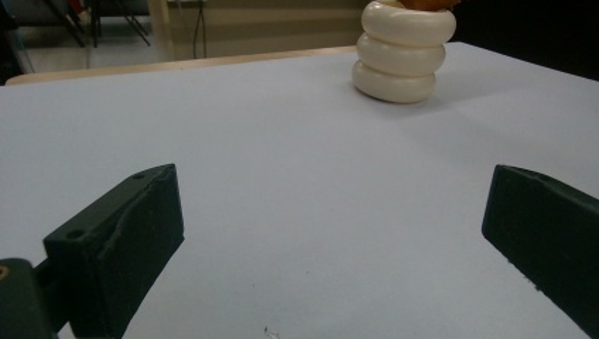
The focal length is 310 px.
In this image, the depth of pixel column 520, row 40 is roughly 69.8 centimeters.
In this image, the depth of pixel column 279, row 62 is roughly 46.6 centimeters.
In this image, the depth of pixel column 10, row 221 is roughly 18.3 centimeters.
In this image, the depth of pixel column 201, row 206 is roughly 20.6 centimeters.
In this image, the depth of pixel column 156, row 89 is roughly 35.4 centimeters.
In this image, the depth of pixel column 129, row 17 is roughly 292.2 centimeters.
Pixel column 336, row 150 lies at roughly 27.6 centimeters from the camera.
